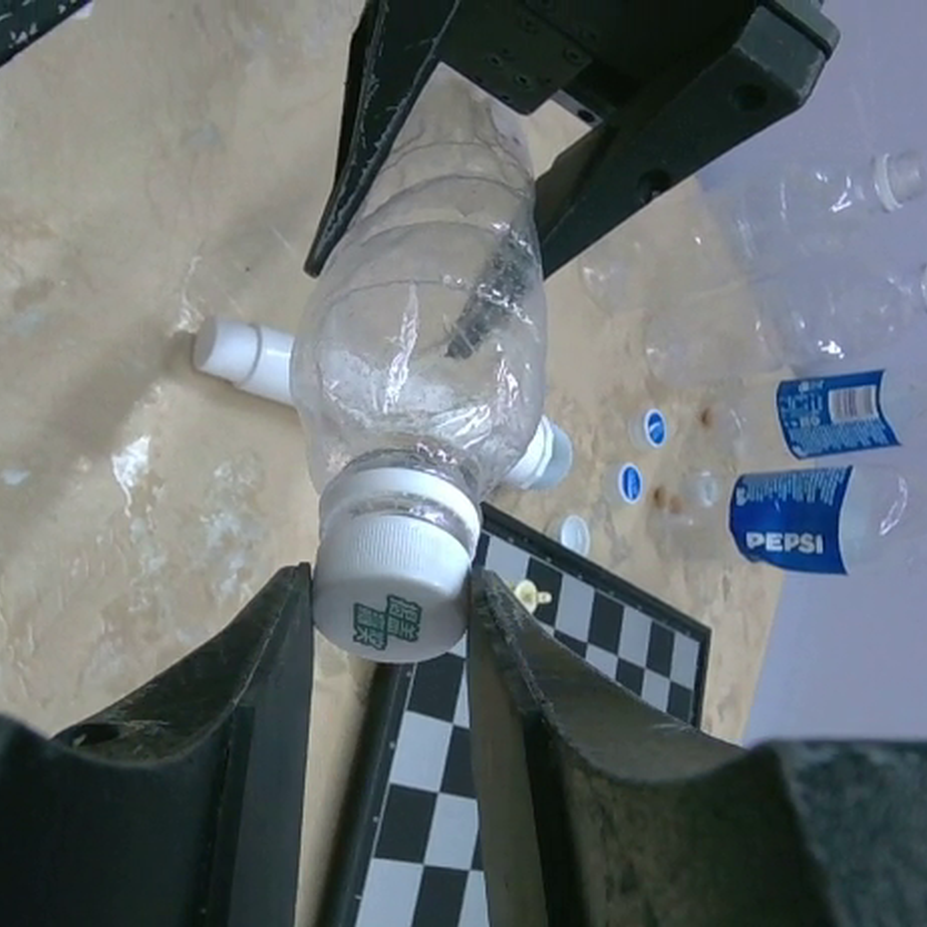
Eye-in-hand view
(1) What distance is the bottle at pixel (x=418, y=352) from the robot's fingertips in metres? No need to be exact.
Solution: 0.05 m.
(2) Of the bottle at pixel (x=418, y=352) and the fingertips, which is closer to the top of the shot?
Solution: The bottle at pixel (x=418, y=352).
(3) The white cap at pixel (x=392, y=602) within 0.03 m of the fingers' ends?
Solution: Yes.
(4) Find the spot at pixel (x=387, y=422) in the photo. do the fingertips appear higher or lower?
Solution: Lower.
